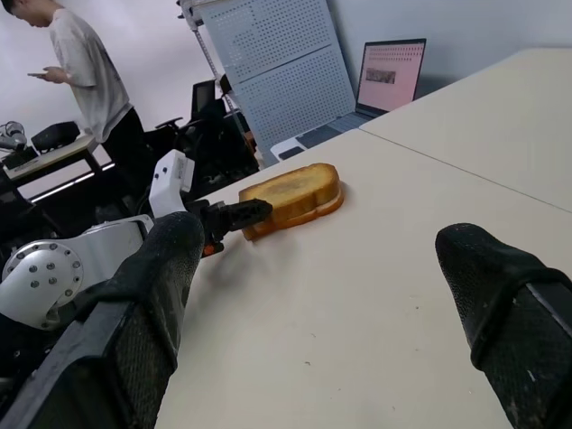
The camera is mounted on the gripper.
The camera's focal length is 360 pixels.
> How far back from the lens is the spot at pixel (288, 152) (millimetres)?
Roughly 1152 mm
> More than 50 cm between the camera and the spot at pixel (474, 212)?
No
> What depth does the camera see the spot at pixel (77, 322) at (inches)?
Roughly 2.5 in
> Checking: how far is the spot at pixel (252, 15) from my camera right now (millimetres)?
Roughly 1301 mm
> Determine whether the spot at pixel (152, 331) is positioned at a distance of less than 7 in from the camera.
Yes
